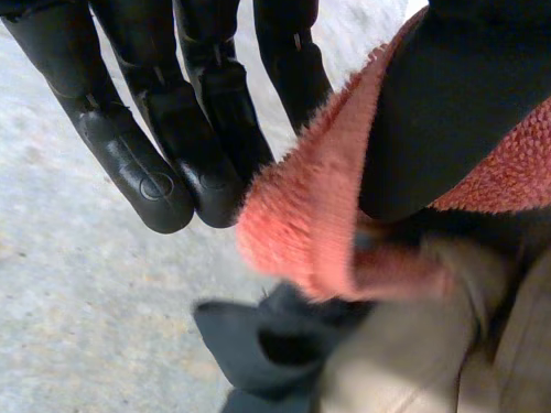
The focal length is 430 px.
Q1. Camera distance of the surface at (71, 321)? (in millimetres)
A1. Its depth is about 458 mm.

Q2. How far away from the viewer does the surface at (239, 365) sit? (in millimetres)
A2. About 158 mm from the camera.

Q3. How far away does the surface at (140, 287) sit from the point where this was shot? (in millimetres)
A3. The depth is 484 mm.

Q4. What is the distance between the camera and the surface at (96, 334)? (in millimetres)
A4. Approximately 462 mm.

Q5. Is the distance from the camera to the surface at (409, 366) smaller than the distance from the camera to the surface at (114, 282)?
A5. yep

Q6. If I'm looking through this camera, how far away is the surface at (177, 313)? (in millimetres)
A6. Estimated at 490 mm.

